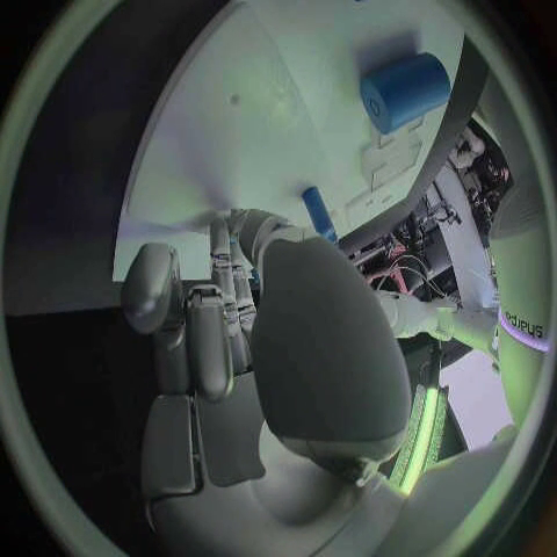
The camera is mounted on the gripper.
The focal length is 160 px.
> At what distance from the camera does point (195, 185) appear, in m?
Somewhere near 0.088 m.
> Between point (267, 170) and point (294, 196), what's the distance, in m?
roughly 0.047 m
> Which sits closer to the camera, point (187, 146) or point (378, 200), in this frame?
point (187, 146)
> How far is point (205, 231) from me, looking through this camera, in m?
The depth is 0.133 m.
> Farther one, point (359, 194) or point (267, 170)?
Point (359, 194) is more distant.
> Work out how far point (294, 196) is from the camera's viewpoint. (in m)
Estimated at 0.145 m.
